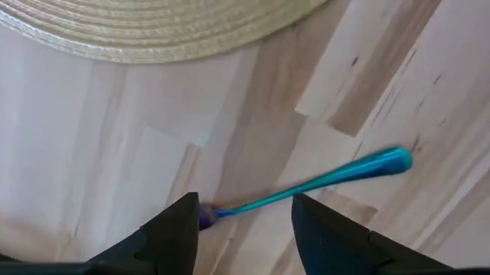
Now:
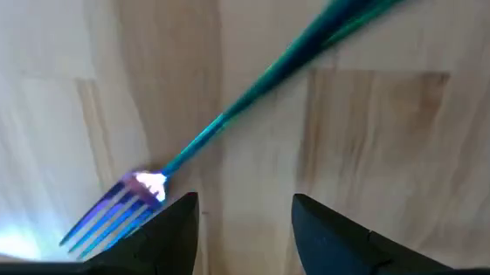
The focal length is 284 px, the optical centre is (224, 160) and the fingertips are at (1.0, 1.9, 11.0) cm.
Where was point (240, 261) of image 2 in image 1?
[238, 272]
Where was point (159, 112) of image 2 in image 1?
[234, 181]
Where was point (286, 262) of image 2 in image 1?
out of view
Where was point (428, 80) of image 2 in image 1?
[369, 210]
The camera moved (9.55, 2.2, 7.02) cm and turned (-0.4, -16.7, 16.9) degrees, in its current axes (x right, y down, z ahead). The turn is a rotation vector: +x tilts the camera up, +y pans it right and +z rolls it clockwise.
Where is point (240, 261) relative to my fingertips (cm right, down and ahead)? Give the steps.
Match in image 1: (238, 272)
Lens distortion: small
With the camera's turn undone = (238, 272) rotated by (0.4, 16.7, -16.9) degrees = (359, 256)
Shift in x = 359 − 240 = 119 px
Pixels from centre = 359 − 224 = 135 px
Depth = (focal length × move right − pixels from centre × move ahead) ÷ shift = (284 × 9.55 − 135 × 7.02) ÷ 119 = (2712.2 − 947.7) ÷ 119 = 1764.5 ÷ 119 = 14.8 cm
Right of the camera = (x − centre x) × depth ÷ focal length = (240 − 224) × 14.8 ÷ 284 = 0.8 cm
Down from the camera = (y − centre y) × depth ÷ focal length = (261 − 160) × 14.8 ÷ 284 = 5.3 cm
Offset = (right, down, depth) − fingertips = (0.8, 5.3, 14.8) − (1.0, 1.9, 11.0) = (-0.2, 3.4, 3.8) cm
Would closing now pinch that exact spot? no
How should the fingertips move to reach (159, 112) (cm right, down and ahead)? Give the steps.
Match in image 1: (234, 181)
Lens distortion: small
With the camera's turn undone = (234, 181) rotated by (0.4, 16.7, -16.9) degrees = (325, 163)
Shift in x = 325 − 159 = 166 px
Pixels from centre = 325 − 224 = 101 px
Depth = (focal length × move right − pixels from centre × move ahead) ÷ shift = (284 × 9.55 − 101 × 7.02) ÷ 166 = (2712.2 − 709.02) ÷ 166 = 2003.18 ÷ 166 = 12.1 cm
Right of the camera = (x − centre x) × depth ÷ focal length = (159 − 224) × 12.1 ÷ 284 = -2.8 cm
Down from the camera = (y − centre y) × depth ÷ focal length = (112 − 160) × 12.1 ÷ 284 = -2.0 cm
Offset = (right, down, depth) − fingertips = (-2.8, -2.0, 12.1) − (1.0, 1.9, 11.0) = (-3.8, -3.9, 1.1) cm
Would closing now pinch that exact spot? no
